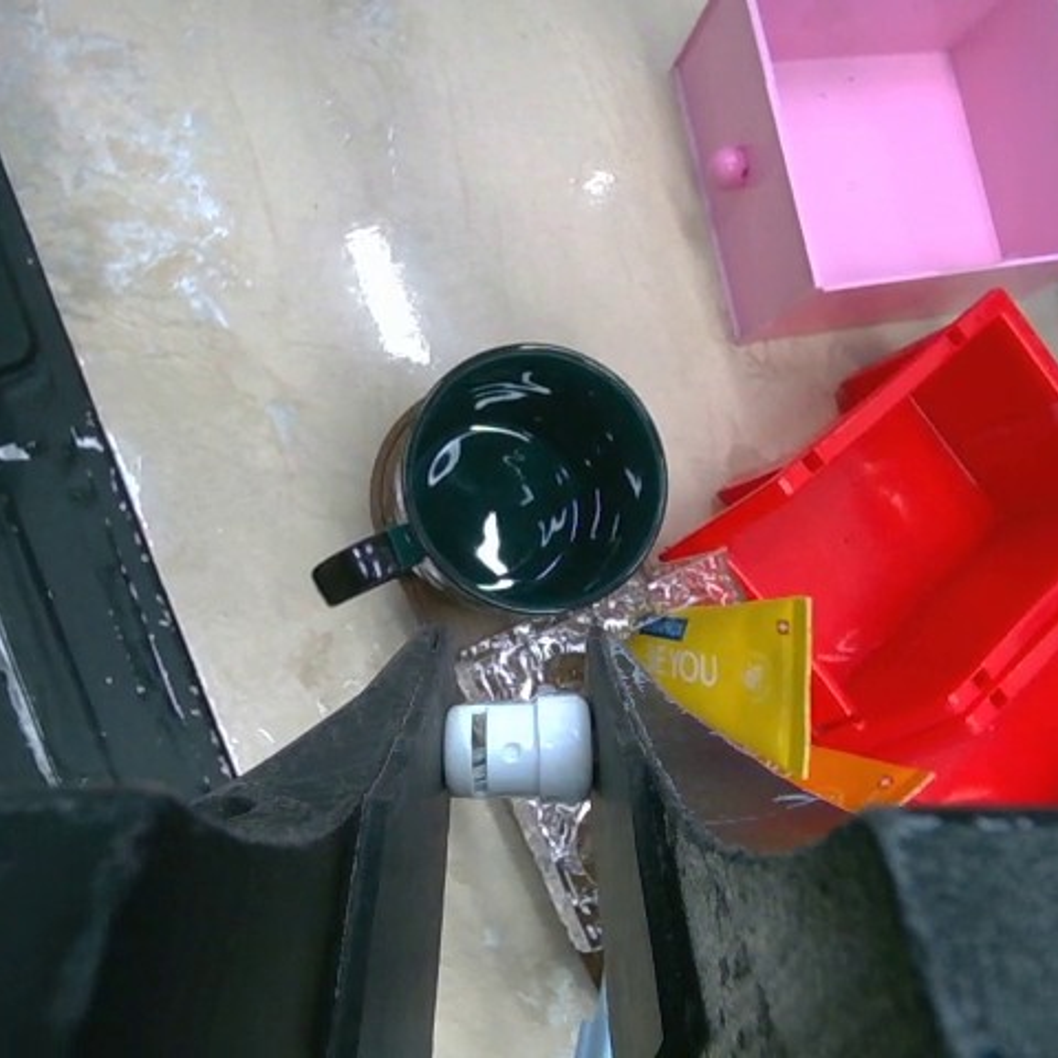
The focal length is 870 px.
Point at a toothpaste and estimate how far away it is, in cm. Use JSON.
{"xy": [516, 750], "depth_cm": 12.0}
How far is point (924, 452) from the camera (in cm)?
43.8
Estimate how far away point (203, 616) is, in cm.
35.7
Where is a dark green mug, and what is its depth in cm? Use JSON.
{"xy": [523, 474], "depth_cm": 35.6}
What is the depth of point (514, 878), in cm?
37.3
